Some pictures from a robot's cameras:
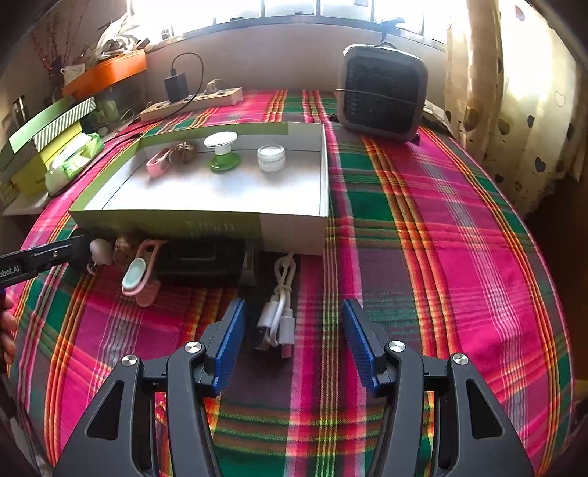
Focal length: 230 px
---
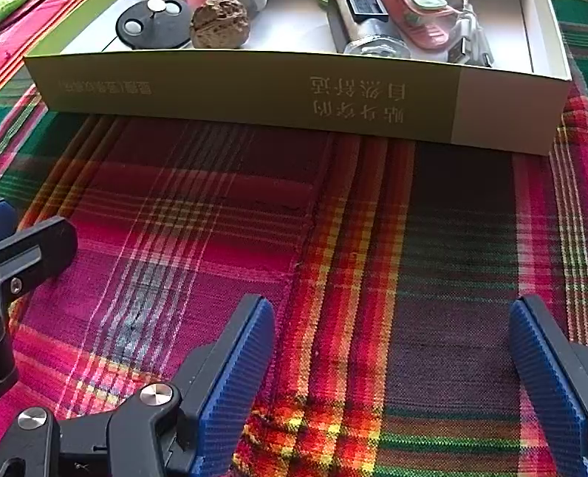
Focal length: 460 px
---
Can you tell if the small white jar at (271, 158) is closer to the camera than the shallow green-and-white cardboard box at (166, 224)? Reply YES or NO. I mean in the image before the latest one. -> NO
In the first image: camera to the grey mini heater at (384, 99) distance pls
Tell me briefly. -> About 9 inches from the camera.
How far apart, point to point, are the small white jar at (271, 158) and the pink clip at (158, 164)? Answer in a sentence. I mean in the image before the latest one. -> My estimate is 5 inches.
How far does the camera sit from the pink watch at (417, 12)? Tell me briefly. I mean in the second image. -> Roughly 7 inches.
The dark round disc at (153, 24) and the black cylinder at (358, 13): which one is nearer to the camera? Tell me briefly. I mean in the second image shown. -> Closer: the black cylinder
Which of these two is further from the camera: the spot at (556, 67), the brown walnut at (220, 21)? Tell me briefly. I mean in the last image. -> Probably the brown walnut at (220, 21).
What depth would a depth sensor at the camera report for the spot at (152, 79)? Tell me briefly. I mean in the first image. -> Around 17 inches.
